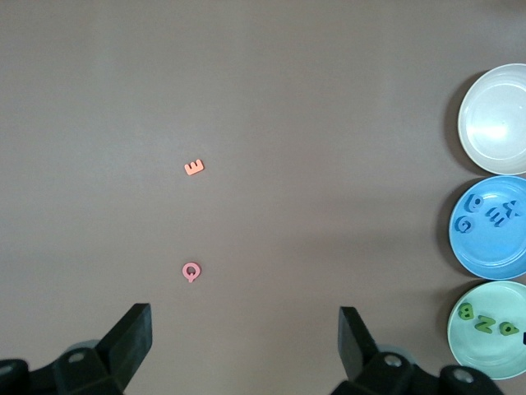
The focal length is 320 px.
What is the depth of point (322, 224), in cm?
60.7
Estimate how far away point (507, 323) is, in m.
0.617
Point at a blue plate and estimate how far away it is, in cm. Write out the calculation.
Position in the image: (488, 217)
Opposite edges: (487, 178), (487, 278)
Size in pixels = 278 - 178 = 100 px
Physical size ≈ 18.9 cm
Depth = focal length · physical size / size in pixels = 320 · 18.9 / 100 = 60.5 cm
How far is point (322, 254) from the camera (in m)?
0.613
